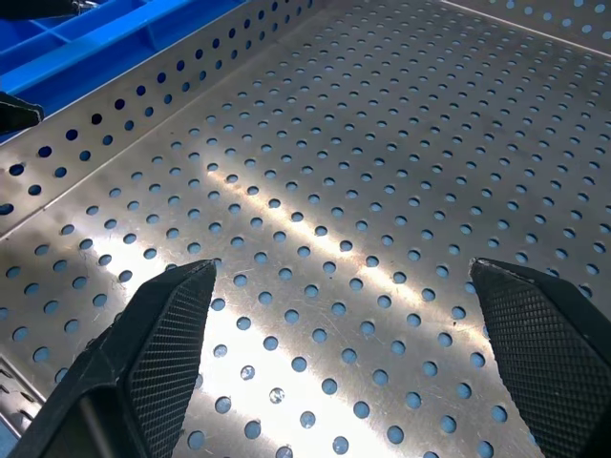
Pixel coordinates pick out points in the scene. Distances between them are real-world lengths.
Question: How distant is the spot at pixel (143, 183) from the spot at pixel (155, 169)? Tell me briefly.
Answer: That's roughly 1.3 cm.

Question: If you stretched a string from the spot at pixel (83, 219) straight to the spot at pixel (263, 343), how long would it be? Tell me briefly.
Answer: 13.1 cm or so.

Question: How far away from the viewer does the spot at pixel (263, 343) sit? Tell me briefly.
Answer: 18.5 cm from the camera.

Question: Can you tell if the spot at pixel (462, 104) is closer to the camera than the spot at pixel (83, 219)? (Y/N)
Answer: N

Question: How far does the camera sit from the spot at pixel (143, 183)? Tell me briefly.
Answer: The spot at pixel (143, 183) sits about 23.6 cm away.

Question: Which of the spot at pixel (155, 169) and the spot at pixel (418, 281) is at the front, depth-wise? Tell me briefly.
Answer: Should be the spot at pixel (418, 281).

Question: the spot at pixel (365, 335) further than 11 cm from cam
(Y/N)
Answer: Y

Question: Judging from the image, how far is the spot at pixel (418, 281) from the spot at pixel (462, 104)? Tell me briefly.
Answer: I'd say 16.2 cm.

